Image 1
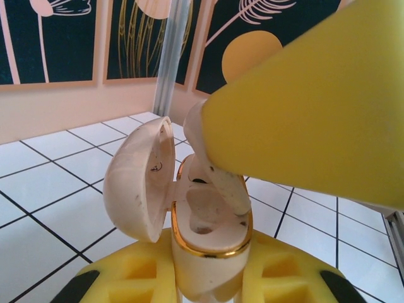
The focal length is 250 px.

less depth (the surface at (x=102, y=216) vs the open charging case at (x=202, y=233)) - the open charging case at (x=202, y=233)
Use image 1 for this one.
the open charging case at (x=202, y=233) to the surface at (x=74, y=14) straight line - 568 millimetres
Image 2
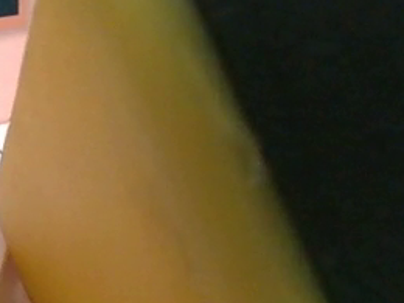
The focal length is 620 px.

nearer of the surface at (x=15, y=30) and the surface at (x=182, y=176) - the surface at (x=182, y=176)
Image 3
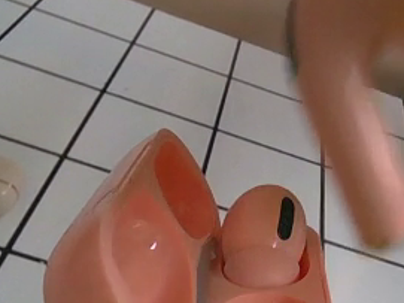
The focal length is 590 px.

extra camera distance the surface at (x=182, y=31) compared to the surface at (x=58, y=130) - 193 millimetres
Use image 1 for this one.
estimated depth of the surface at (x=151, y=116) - 782 millimetres
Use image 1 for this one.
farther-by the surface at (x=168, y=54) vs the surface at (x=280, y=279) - 710 millimetres
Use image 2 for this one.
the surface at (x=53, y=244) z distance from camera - 48 millimetres
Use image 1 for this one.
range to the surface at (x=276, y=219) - 460 millimetres
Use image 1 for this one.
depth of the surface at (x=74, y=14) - 485 millimetres
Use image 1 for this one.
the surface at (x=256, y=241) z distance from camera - 77 millimetres
